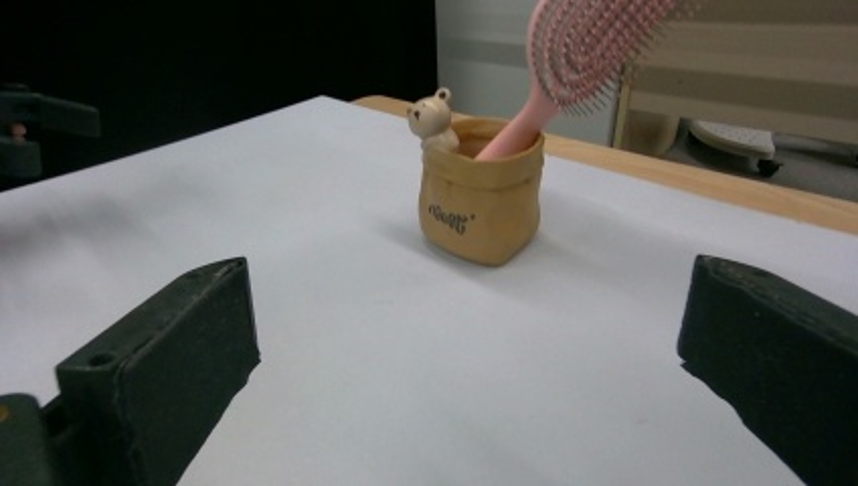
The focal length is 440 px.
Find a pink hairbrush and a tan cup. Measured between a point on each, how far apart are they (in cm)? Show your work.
Pink hairbrush: at (587, 35), depth ≈ 24.5 cm
Tan cup: at (478, 195), depth ≈ 26.4 cm
Difference across the image ≈ 10.6 cm
Depth difference = 26.4 - 24.5 = 1.9 cm
Total distance = √(difference across the image² + depth difference²) = √(10.6² + 1.9²) = 10.8 cm
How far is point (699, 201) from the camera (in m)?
0.341
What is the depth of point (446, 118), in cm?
26.9
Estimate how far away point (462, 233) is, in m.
0.283
